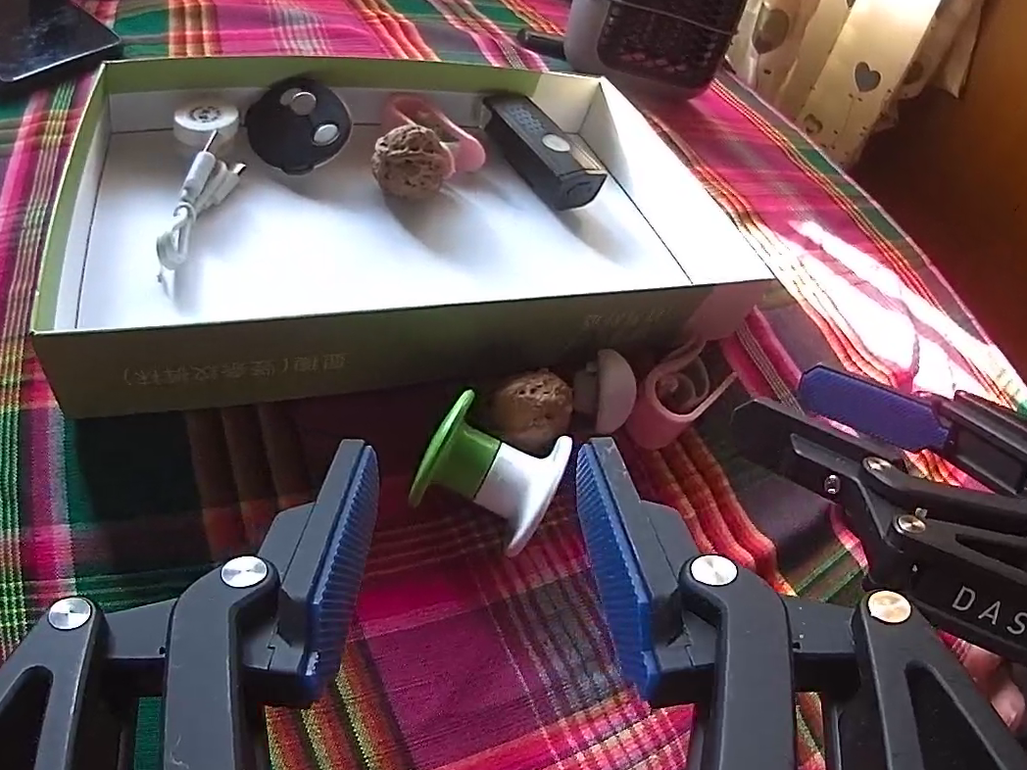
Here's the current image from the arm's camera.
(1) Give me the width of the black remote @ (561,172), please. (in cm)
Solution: The black remote @ (561,172): about 2.7 centimetres.
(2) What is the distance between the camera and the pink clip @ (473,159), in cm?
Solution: Estimated at 25.4 centimetres.
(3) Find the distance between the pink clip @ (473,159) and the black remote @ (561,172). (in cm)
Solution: 3.8 centimetres
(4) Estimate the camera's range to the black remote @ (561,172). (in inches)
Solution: Approximately 9.7 inches.
